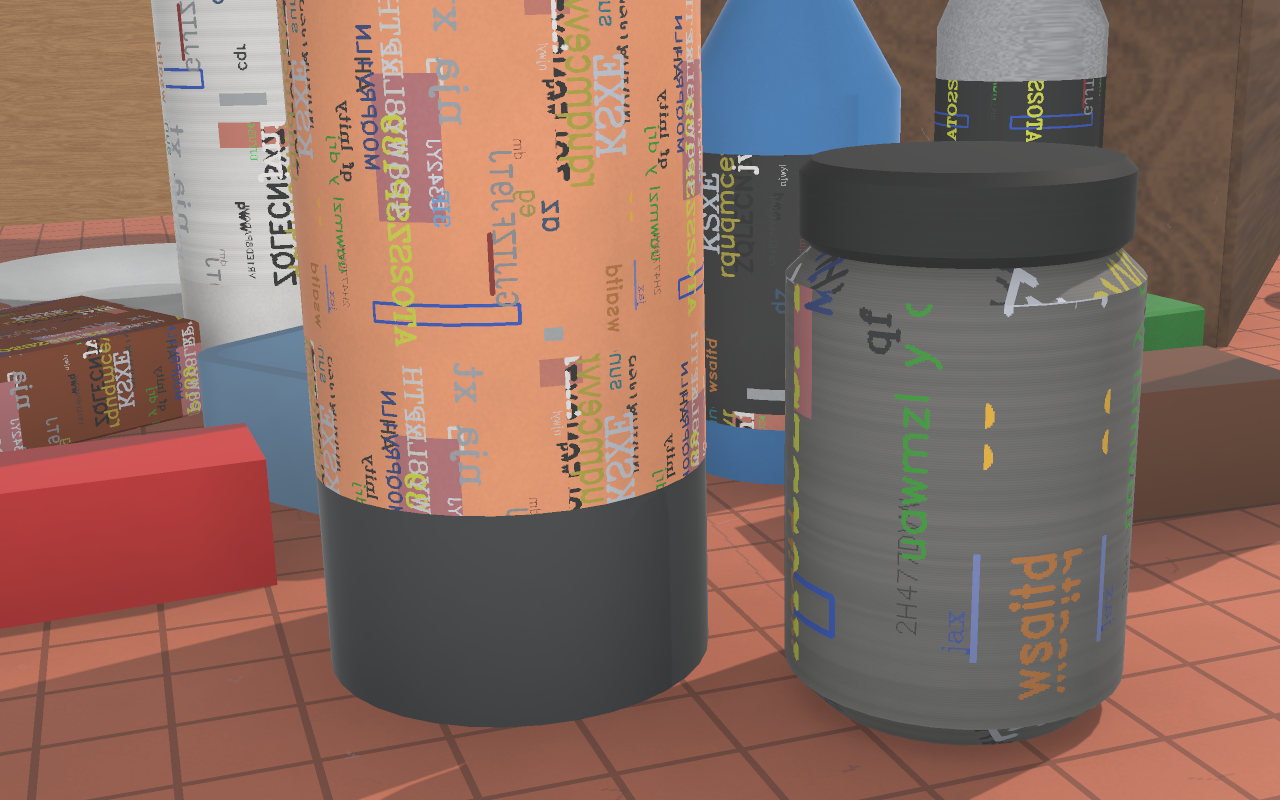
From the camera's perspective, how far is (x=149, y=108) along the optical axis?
12.771ft

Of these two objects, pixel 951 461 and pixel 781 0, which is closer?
pixel 951 461

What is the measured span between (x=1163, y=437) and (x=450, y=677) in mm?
187

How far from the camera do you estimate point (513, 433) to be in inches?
10.15

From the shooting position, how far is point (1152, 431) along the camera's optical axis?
0.36m

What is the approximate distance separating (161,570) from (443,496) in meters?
0.10

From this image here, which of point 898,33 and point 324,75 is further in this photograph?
point 898,33

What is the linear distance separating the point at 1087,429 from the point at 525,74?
0.11 metres

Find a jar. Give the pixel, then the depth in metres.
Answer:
[962,434], 0.241 metres

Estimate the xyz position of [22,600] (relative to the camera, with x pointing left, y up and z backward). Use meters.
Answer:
(0.131, -0.042, -0.321)

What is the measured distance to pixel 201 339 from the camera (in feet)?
1.63

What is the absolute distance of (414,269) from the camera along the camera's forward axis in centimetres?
25.2

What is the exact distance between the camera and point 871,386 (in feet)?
0.81

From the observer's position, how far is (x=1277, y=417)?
1.212 feet

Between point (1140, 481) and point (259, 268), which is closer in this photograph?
point (1140, 481)

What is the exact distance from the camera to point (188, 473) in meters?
0.33

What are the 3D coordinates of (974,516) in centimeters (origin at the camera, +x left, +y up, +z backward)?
(-5.4, -1.9, -24.4)

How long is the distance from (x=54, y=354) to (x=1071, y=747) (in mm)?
318
